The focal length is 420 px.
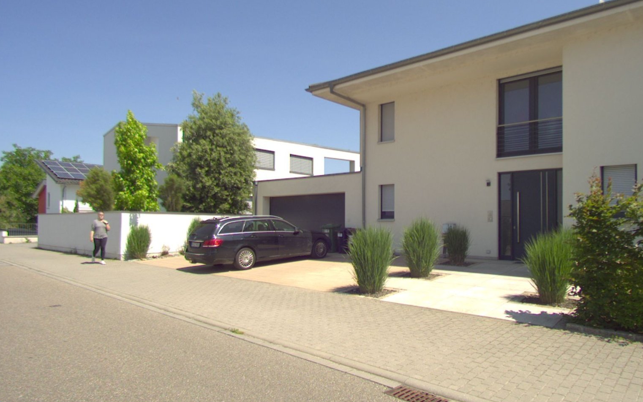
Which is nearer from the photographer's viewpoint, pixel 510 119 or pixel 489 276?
pixel 489 276

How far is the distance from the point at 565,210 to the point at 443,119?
4485 mm

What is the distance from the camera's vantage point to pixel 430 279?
9515mm

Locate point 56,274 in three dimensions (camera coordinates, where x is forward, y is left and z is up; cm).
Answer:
(1214, 740, -200)

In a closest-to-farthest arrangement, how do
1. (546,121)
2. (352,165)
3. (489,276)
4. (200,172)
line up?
(489,276) < (546,121) < (200,172) < (352,165)

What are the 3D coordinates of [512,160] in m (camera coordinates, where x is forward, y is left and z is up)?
(11.79, -5.44, 1.11)

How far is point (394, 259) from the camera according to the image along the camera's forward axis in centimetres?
832

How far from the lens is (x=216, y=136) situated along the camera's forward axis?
19333 millimetres

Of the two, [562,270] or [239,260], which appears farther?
[239,260]

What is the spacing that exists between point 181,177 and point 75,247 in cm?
543

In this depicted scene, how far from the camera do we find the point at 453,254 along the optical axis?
37.0 feet

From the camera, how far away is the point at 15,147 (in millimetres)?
51633

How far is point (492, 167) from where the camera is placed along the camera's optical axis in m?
12.2

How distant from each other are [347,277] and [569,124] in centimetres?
644

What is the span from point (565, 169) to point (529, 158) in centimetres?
94

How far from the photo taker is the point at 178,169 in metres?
19.3

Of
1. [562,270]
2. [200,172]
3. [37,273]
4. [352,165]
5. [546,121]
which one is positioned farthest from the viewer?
[352,165]

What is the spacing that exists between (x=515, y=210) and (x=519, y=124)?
96.9 inches

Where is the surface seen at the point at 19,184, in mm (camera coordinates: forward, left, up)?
(52163, 35894, 1831)

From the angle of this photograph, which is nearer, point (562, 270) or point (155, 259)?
point (562, 270)

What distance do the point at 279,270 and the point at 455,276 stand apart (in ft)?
15.9

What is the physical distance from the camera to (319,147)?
29.0 m

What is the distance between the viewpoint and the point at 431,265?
9665 millimetres
